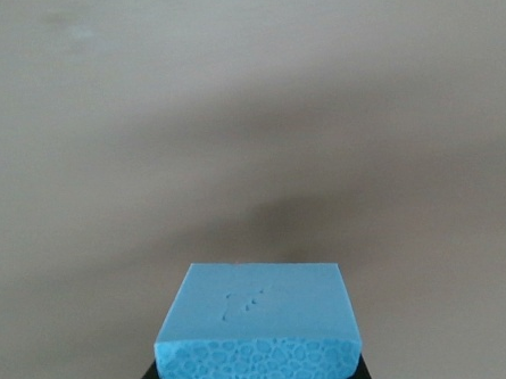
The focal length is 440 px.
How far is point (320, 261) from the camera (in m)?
0.33
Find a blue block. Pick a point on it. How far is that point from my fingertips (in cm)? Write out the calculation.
Where the fingertips would meet: at (262, 360), depth ≈ 16.4 cm
Blue block: at (257, 345), depth ≈ 13.3 cm
Forward = object depth - fingertip depth = 13.3 - 16.4 = -3.1 cm
Right of the fingertips ≈ 0.0 cm
Down from the fingertips ≈ -1.6 cm
Distance = sqrt(forward^2 + right^2 + down^2) = sqrt((-3.1)^2 + 0.0^2 + (-1.6)^2) = 3.5 cm
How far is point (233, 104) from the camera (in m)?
0.28
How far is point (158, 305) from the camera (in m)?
0.33
